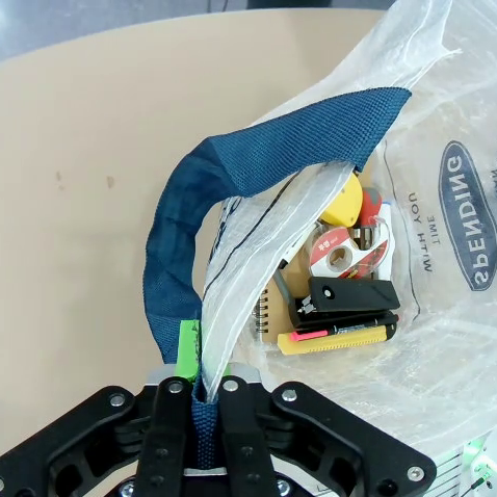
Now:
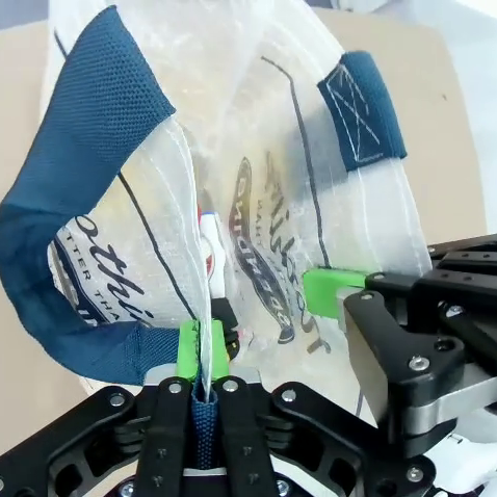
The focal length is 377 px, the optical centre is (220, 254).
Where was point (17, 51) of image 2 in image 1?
[178, 36]
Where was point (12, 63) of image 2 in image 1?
[175, 46]
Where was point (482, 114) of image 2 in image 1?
out of view
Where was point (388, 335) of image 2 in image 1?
on the gripper
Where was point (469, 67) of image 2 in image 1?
out of view
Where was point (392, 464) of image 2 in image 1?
on the gripper
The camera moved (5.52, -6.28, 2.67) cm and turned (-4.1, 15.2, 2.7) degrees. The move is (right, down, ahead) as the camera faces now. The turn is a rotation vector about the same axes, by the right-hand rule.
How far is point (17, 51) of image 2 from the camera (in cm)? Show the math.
Same point in image 1: (178, 36)
Lens distortion: too large to triangulate
Estimated depth ≈ 31.6 cm
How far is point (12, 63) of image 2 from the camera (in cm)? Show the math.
Same point in image 1: (175, 46)
Lens distortion: too large to triangulate
Estimated depth ≈ 31.7 cm
